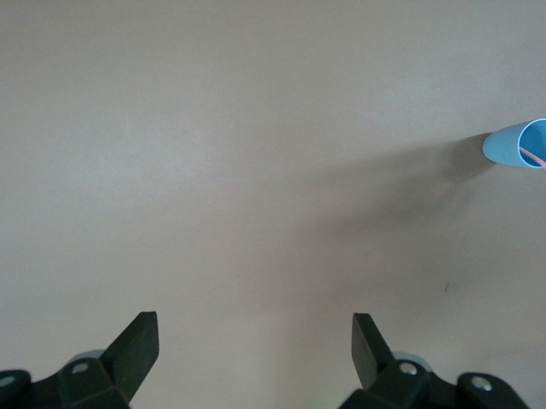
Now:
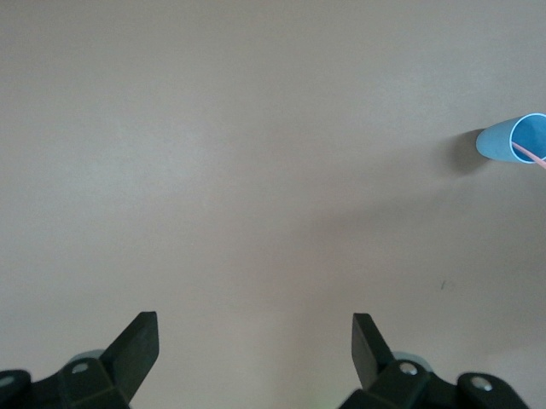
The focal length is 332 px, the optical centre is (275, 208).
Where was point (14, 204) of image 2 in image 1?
[21, 197]
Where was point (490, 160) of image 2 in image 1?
[496, 164]
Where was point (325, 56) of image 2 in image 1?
[334, 57]
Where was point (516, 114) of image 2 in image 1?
[524, 119]
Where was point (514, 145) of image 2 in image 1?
[521, 150]
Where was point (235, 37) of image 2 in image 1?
[245, 35]
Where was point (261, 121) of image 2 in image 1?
[269, 120]
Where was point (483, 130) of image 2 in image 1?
[490, 134]
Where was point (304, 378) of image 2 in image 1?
[305, 377]
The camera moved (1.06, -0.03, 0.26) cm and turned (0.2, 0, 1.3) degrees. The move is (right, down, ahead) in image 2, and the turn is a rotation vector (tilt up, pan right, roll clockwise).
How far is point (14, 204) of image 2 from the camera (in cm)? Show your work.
Match in image 1: (21, 197)
Lens distortion: small
With the camera's turn undone = (21, 197) rotated by (-0.2, 0, -1.3) degrees = (21, 204)
Parallax in x = 21 − 14 = 7 px, too small to triangulate
Estimated depth ≈ 59.6 cm
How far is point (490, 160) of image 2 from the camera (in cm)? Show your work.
Match in image 1: (496, 164)
Lens distortion: small
With the camera's turn undone = (496, 164) rotated by (-0.2, 0, -1.3) degrees = (495, 160)
Parallax in x = 495 − 490 = 5 px, too small to triangulate
Estimated depth ≈ 62.2 cm
